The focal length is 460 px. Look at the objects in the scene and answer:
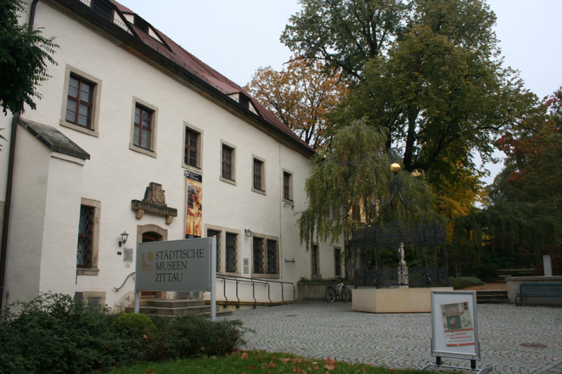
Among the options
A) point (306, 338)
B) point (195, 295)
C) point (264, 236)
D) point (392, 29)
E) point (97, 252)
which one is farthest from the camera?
point (392, 29)

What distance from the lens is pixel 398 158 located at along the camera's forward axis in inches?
700

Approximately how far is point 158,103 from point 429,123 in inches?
515

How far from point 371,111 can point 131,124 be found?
12.5m

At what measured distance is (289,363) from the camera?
19.9ft

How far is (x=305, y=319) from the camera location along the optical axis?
12.2 m

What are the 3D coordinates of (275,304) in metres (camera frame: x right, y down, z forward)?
(-0.22, 4.83, 18.98)

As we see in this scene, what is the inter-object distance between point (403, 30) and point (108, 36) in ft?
57.4

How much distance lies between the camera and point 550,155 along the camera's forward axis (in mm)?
24562

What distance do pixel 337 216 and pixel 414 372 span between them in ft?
38.7

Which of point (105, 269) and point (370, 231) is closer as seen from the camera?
point (105, 269)

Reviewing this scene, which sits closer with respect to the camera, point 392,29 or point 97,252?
point 97,252

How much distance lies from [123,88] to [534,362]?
12.1 meters

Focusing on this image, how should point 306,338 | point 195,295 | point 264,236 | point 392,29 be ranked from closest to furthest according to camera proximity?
1. point 306,338
2. point 195,295
3. point 264,236
4. point 392,29

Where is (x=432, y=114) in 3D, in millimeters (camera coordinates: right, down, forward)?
(6460, -3118, 19688)

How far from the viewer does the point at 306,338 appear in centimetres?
864

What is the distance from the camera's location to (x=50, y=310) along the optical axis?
738 centimetres

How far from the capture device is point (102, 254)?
11.8 m

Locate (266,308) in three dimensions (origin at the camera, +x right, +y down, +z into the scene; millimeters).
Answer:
(-533, 4499, 17078)

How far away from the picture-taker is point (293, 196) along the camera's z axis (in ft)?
75.3

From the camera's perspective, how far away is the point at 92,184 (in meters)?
11.9

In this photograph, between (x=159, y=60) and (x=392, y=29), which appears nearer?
(x=159, y=60)

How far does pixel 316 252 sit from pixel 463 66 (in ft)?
37.7
